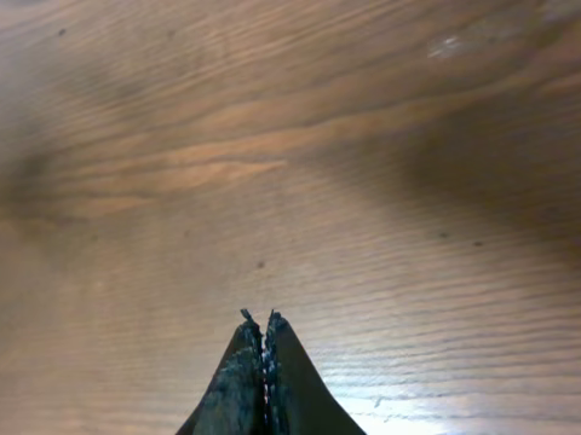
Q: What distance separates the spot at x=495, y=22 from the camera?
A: Approximately 23.2 centimetres.
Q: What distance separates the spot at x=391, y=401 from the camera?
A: Approximately 22.0 centimetres.
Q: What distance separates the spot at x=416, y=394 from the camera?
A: Approximately 21.7 centimetres.
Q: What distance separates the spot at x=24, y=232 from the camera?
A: Approximately 30.9 centimetres.
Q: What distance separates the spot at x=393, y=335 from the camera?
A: Approximately 22.4 centimetres.
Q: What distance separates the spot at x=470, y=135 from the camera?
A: Approximately 22.8 centimetres.
